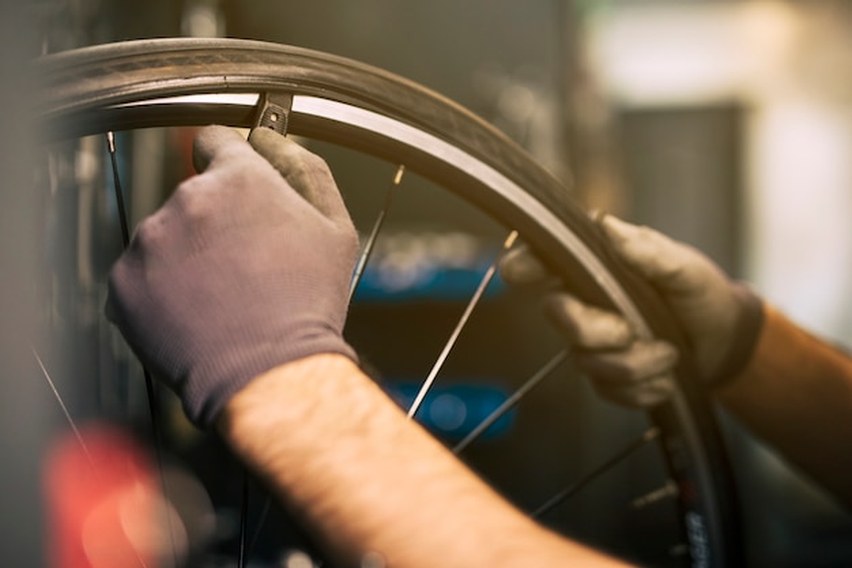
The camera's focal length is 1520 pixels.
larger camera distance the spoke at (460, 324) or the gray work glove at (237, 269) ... The spoke
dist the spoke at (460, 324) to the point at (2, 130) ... 403 mm
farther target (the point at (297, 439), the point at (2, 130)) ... The point at (297, 439)
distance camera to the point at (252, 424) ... 711 mm
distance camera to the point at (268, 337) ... 719 mm
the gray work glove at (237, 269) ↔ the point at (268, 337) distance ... 37 mm
